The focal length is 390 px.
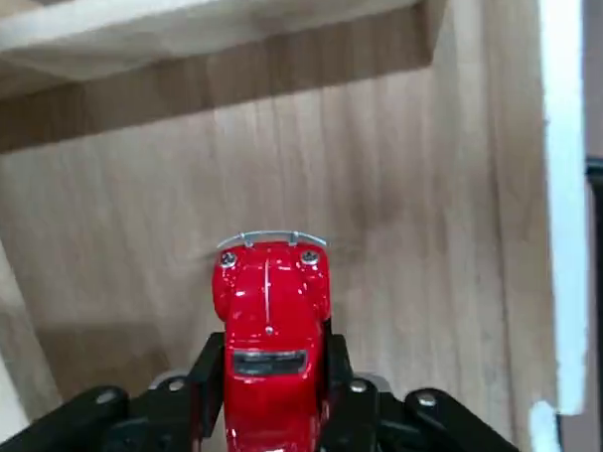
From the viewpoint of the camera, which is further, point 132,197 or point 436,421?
point 132,197

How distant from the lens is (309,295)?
0.136 meters

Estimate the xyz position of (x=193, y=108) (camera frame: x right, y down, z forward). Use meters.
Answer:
(-0.047, -0.051, 0.168)

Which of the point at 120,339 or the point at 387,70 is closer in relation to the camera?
the point at 387,70

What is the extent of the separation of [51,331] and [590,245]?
0.835 ft

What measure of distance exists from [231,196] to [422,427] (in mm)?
120

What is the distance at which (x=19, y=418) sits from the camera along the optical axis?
106 millimetres

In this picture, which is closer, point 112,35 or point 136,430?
point 136,430

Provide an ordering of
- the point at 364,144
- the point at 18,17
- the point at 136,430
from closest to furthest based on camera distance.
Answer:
the point at 136,430, the point at 18,17, the point at 364,144

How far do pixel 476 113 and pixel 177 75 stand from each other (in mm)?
122

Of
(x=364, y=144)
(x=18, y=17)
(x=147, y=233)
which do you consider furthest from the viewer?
(x=147, y=233)

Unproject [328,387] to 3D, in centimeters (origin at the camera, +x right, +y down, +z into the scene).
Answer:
(0.9, 5.3, 12.6)

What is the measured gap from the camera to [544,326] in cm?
10.9

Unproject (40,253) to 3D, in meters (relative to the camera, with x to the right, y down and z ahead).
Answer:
(-0.133, 0.014, 0.194)

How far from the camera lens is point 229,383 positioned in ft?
0.389

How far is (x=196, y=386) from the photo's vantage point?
0.356 feet

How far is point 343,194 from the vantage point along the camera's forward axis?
0.169 metres

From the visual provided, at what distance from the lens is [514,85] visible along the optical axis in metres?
0.107

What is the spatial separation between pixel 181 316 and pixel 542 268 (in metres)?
0.158

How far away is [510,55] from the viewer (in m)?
0.107

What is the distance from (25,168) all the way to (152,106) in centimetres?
7.3

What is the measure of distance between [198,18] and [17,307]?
0.339ft

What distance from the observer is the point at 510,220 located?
0.124 meters
